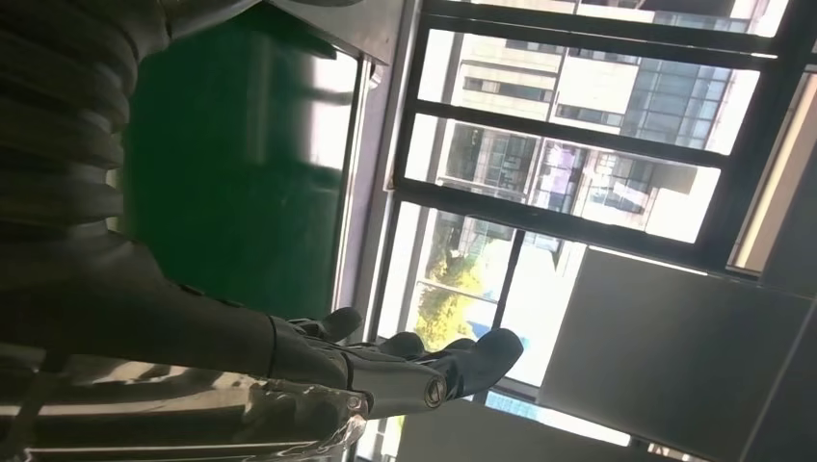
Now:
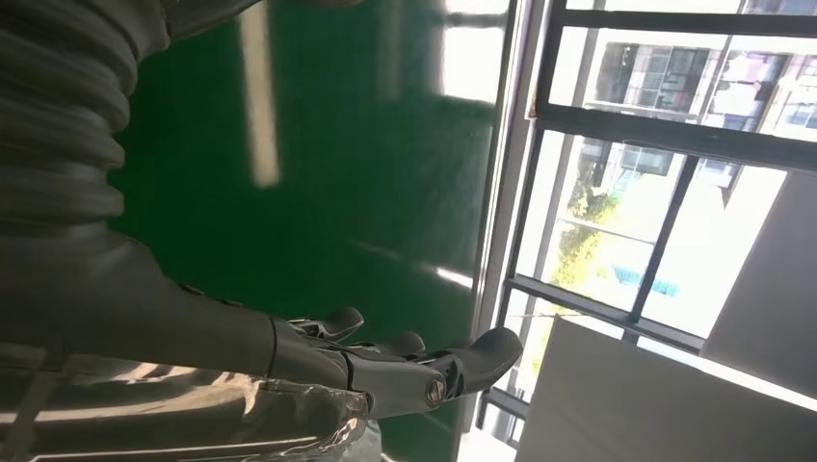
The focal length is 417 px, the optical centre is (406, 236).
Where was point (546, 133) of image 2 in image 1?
[403, 204]
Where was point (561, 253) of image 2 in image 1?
[424, 313]
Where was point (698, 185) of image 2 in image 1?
[532, 250]
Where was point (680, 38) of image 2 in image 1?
[508, 132]
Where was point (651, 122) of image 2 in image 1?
[491, 200]
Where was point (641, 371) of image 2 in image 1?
[492, 422]
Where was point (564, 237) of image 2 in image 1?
[422, 298]
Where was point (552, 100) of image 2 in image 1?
[408, 175]
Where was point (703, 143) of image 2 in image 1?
[528, 219]
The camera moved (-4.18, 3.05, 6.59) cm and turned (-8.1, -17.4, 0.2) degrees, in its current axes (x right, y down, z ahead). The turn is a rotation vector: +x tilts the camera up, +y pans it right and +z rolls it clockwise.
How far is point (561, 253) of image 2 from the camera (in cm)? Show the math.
Match in image 1: (424, 313)
Lens distortion: small
Corrected for the turn = (424, 313) rotated by (8.1, 17.4, -0.2) degrees = (556, 255)
Disparity in x = 556 - 561 = -5 px, too small to triangulate
Depth ≈ 295.7 cm
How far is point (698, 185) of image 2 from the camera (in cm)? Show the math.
Match in image 1: (532, 250)
Lens distortion: small
Corrected for the turn = (532, 250) rotated by (8.1, 17.4, -0.2) degrees = (691, 187)
Disparity in x = 691 - 698 = -7 px, too small to triangulate
Depth ≈ 236.1 cm
